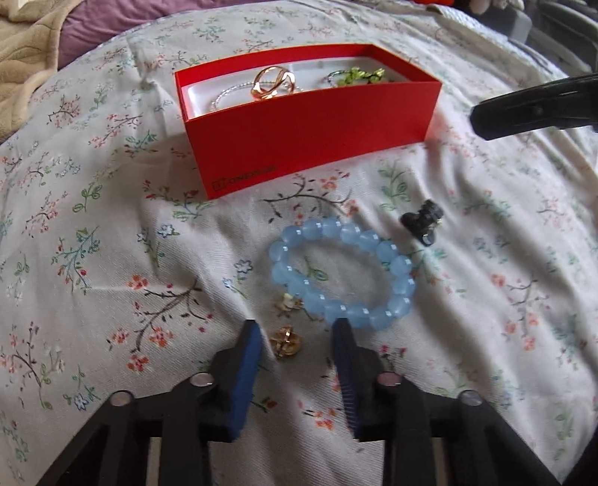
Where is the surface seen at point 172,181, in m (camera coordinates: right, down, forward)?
(-0.088, -0.048, 0.170)

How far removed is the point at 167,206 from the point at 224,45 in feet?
0.901

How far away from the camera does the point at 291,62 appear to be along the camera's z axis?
19.0 cm

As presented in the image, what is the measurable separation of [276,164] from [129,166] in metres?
0.117

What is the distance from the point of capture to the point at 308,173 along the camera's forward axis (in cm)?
17.1

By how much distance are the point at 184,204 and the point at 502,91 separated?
0.451 meters

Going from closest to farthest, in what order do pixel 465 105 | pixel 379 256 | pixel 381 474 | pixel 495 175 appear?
1. pixel 381 474
2. pixel 379 256
3. pixel 495 175
4. pixel 465 105

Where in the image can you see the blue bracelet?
(342, 271)

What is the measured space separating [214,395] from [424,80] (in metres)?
0.234

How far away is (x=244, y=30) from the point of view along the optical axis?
0.295 m

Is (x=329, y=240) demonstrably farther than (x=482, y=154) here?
No

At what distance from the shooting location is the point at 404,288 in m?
0.132

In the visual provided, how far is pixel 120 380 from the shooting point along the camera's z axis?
10.2 centimetres

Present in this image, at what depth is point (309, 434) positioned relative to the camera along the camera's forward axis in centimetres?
9.7

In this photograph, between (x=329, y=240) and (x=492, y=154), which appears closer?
(x=329, y=240)

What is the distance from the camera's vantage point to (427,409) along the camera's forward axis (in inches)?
2.39

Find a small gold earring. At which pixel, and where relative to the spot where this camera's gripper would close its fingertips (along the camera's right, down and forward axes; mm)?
(286, 337), offset (-6, 5, -11)

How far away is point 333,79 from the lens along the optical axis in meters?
0.186

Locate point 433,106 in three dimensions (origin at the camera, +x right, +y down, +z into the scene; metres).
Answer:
(0.104, -0.111, 0.171)
